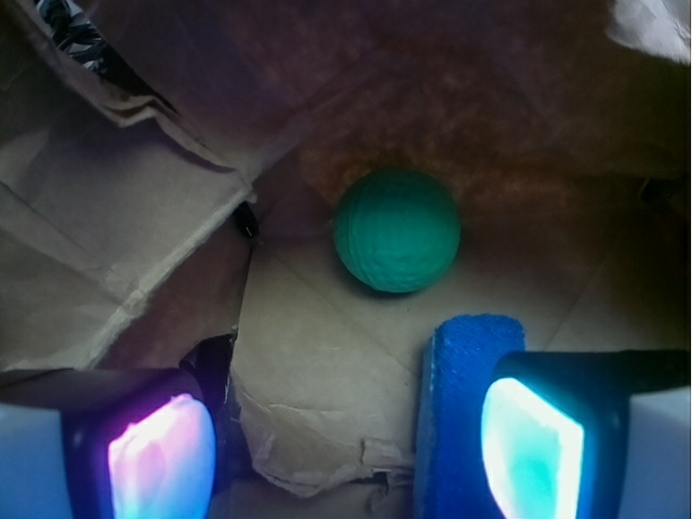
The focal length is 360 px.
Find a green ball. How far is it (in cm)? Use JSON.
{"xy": [397, 228], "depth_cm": 10.2}
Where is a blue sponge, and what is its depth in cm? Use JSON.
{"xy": [465, 399], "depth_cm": 8.4}
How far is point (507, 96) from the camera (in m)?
0.10
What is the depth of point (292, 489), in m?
0.08
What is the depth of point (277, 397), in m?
0.11
